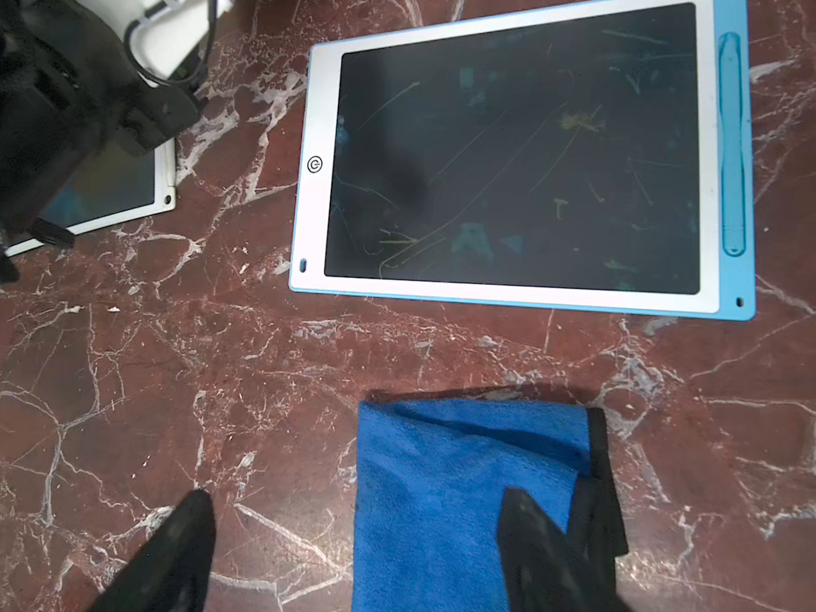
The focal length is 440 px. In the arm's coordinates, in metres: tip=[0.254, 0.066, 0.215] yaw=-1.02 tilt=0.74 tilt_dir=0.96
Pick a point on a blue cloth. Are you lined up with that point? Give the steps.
Blue cloth: pixel (443, 456)
Going straight down, the gripper lands at: (461, 413)
Error right in the image ≈ -0.011 m
Error up in the image ≈ -0.023 m
Image right, in the arm's axes = (cos(yaw), sin(yaw)) = (cos(-1.02), sin(-1.02)) = (0.523, -0.852)
Image up, in the arm's axes = (-sin(yaw), cos(yaw)) = (0.852, 0.523)
Move = error right × image right + error up × image up = -0.011 × (0.523, -0.852) + (-0.023) × (0.852, 0.523) = (-0.025, -0.003) m
Goal = tip + move = (0.254, 0.066) + (-0.025, -0.003) = (0.229, 0.063) m
Length of the move = √((-0.025)² + (-0.003)²) = 0.025 m
Lined up (within 0.02 m)? 0.025 ≥ 0.02, so no
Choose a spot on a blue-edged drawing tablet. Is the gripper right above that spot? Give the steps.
Blue-edged drawing tablet: pixel (525, 160)
Going straight down, the gripper lands at: (461, 413)
Error right in the image ≈ 0.047 m
Error up in the image ≈ 0.152 m
Image right, in the arm's axes = (cos(yaw), sin(yaw)) = (cos(-1.02), sin(-1.02)) = (0.523, -0.852)
Image up, in the arm's axes = (-sin(yaw), cos(yaw)) = (0.852, 0.523)
Move = error right × image right + error up × image up = 0.047 × (0.523, -0.852) + 0.152 × (0.852, 0.523) = (0.154, 0.039) m
Goal = tip + move = (0.254, 0.066) + (0.154, 0.039) = (0.408, 0.105) m
Length of the move = √(0.154² + 0.039²) = 0.159 m
Lined up (within 0.02 m)? 0.159 ≥ 0.02, so no
